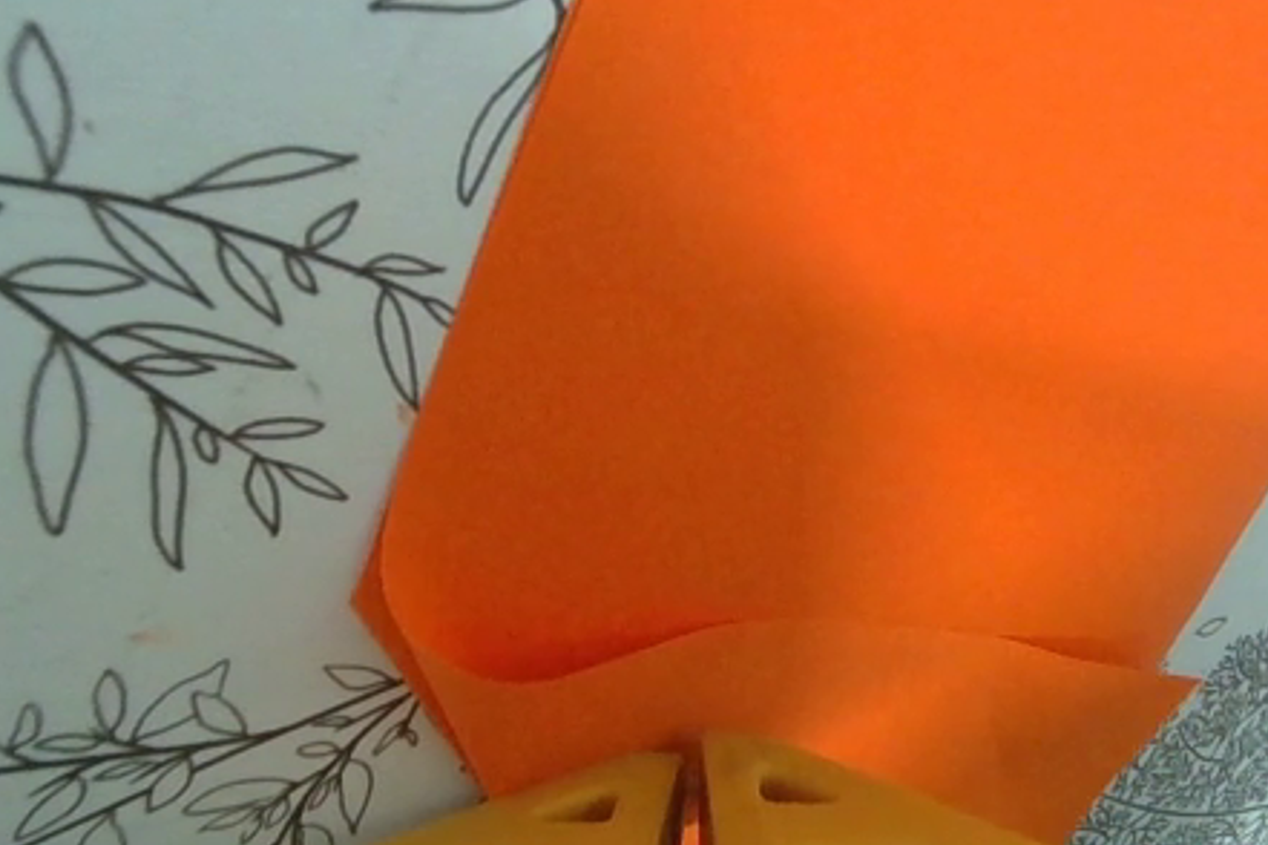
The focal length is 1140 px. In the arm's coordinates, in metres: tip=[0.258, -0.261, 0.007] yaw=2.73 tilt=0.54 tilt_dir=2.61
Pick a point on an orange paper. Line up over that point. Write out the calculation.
Orange paper: at (1039, 53)
Spot straight below the gripper: (679, 787)
Offset right in the image ≈ 0.030 m
Offset up in the image ≈ 0.057 m
Image right, in the arm's axes = (cos(yaw), sin(yaw)) = (cos(2.73), sin(2.73)) = (-0.916, 0.400)
Image up, in the arm's axes = (-sin(yaw), cos(yaw)) = (-0.400, -0.916)
Move = offset right * image right + offset up * image up = 0.030 * (-0.916, 0.400) + 0.057 * (-0.400, -0.916) = (-0.050, -0.040) m
Goal = tip + move = (0.258, -0.261) + (-0.050, -0.040) = (0.208, -0.301) m
Length of the move = sqrt((-0.050)^2 + (-0.040)^2) = 0.064 m
Already lined up (within 0.02 m)? 0.064 >= 0.02, so no
